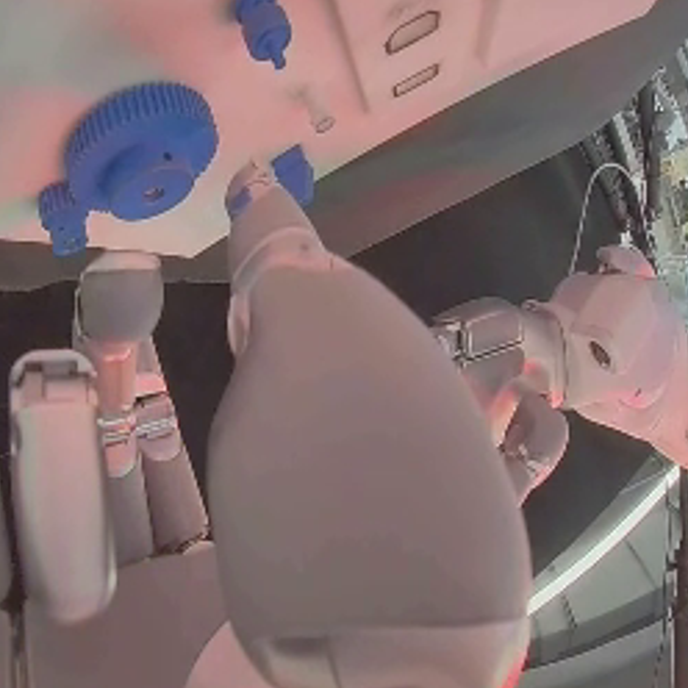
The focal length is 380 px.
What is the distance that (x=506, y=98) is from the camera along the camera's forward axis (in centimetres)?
25.9

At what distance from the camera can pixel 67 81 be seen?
77 millimetres

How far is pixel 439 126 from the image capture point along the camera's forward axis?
0.261 metres

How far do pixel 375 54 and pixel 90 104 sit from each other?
11.0 centimetres

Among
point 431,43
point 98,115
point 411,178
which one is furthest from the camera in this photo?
point 411,178

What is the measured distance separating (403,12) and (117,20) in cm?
9.8

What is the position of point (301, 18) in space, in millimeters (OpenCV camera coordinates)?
(-9, -88, 110)

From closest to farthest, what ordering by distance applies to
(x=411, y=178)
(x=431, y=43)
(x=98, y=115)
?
(x=98, y=115)
(x=431, y=43)
(x=411, y=178)

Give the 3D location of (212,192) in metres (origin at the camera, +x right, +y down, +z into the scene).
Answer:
(-0.073, -0.071, 0.199)

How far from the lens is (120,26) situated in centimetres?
7.4

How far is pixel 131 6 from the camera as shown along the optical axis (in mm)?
71

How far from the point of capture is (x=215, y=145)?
13.5cm

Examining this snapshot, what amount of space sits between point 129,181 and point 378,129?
0.160 meters

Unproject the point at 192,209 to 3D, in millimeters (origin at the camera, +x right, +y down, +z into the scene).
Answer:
(-87, -65, 203)

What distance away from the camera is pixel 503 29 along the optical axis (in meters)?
0.153

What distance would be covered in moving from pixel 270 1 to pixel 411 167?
259 mm

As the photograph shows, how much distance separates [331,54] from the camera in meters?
0.135

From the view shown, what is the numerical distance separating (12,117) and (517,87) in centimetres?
30.3

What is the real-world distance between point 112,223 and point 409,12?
16.5 cm

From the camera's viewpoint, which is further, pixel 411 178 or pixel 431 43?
pixel 411 178

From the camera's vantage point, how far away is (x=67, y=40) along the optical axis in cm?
6.6

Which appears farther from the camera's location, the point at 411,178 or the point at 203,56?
the point at 411,178

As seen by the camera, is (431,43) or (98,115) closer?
(98,115)
